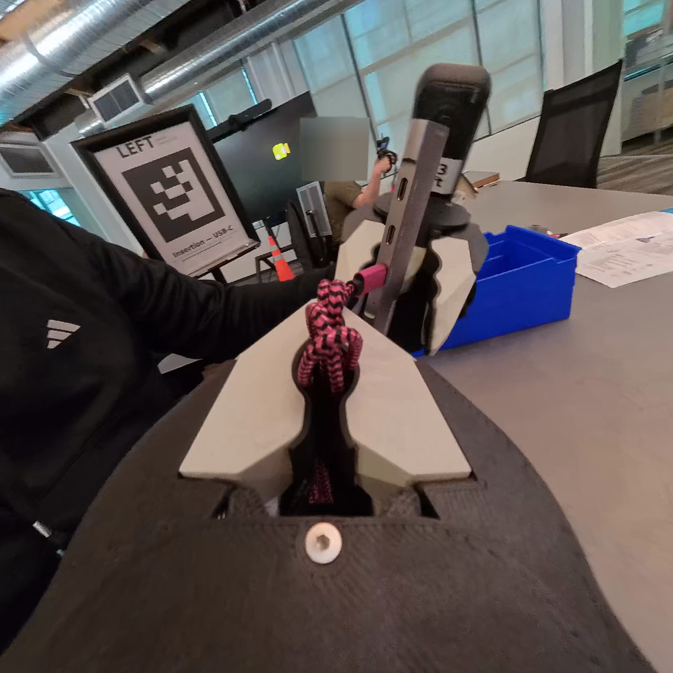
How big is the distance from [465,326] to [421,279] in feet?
0.93

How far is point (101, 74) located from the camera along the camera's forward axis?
3.73 m

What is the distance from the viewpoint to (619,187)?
290.9 centimetres

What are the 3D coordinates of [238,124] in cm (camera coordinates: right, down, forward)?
(-104.5, -226.2, 320.7)

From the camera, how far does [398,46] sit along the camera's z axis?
402.9 centimetres

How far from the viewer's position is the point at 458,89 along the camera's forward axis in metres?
0.18

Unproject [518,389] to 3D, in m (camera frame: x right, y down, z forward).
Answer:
(0.213, 0.062, 0.366)

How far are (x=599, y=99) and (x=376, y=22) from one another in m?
4.23

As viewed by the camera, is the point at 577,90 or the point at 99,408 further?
the point at 577,90

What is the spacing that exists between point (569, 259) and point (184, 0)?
3809 millimetres

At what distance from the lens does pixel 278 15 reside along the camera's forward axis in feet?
11.10

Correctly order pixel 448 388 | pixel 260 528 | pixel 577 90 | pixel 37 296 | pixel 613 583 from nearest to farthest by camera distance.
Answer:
pixel 260 528 → pixel 448 388 → pixel 613 583 → pixel 37 296 → pixel 577 90

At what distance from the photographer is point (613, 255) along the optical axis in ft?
1.80

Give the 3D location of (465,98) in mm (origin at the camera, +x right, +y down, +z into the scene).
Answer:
(78, -144, 185)

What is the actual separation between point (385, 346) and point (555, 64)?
589.8 cm

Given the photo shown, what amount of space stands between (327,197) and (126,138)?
1716mm

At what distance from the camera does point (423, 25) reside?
3.92m

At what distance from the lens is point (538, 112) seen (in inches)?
166.99

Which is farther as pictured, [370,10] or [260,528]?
[370,10]

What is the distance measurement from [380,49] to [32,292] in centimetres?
542.4

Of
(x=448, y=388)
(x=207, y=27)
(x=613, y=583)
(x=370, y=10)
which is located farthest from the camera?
(x=370, y=10)

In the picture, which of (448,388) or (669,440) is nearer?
(448,388)

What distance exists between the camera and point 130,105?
148.08 inches
